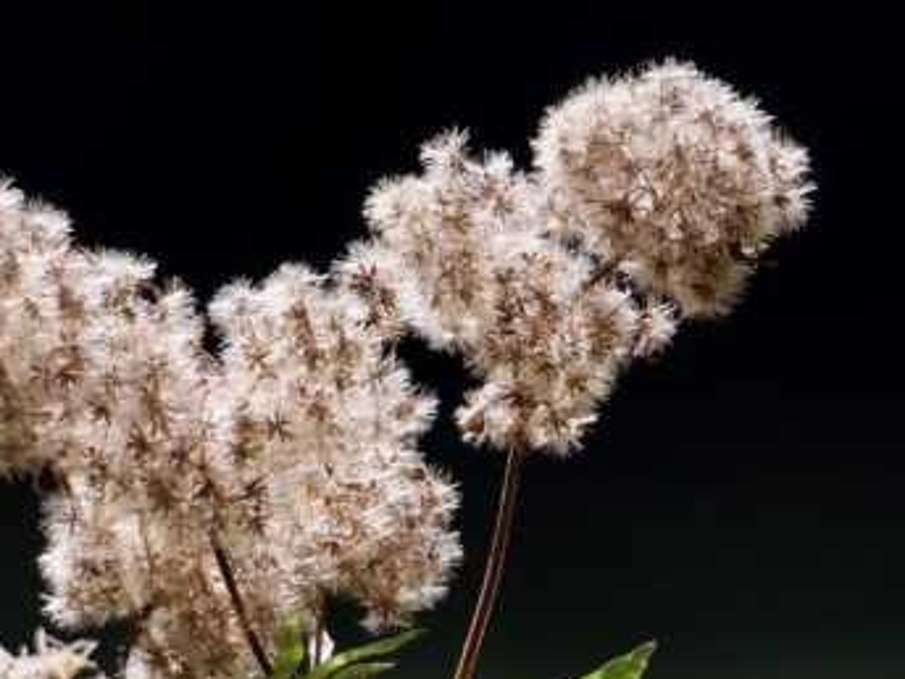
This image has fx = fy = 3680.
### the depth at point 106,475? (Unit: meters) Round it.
roughly 0.41 m

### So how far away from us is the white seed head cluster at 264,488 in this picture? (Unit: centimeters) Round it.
roughly 41 cm

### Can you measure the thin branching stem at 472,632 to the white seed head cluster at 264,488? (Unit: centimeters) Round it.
roughly 5 cm

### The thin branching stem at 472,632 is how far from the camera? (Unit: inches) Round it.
roughly 18 in

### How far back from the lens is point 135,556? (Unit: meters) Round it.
roughly 0.41 m

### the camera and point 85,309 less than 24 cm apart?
no

